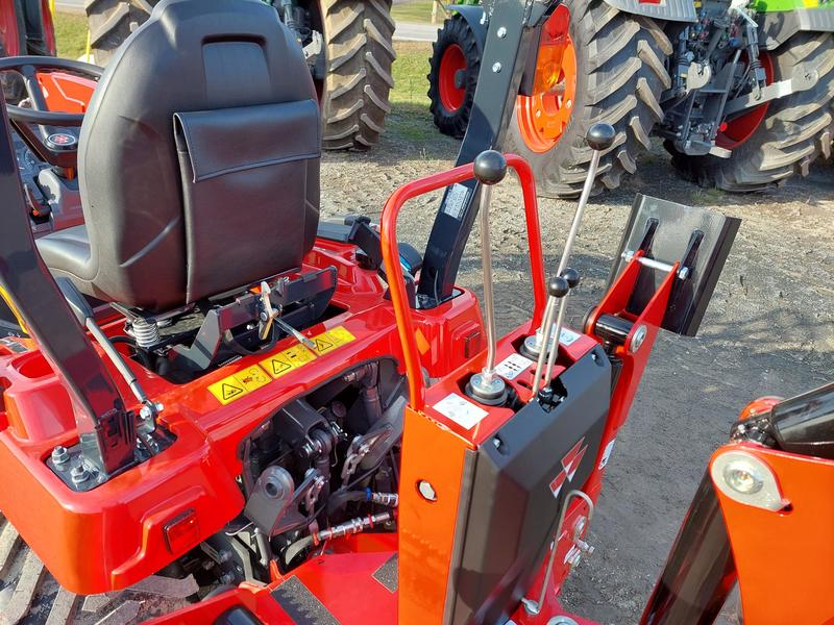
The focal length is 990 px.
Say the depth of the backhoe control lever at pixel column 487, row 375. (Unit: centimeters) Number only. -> 150.2
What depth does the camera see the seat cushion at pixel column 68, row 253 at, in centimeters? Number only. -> 208.9
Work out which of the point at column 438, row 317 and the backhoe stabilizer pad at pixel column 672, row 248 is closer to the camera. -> backhoe stabilizer pad at pixel column 672, row 248
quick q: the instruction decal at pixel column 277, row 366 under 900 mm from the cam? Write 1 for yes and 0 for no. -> 0
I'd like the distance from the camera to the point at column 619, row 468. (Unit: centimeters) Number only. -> 283.4
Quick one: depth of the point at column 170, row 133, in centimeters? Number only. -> 182.5
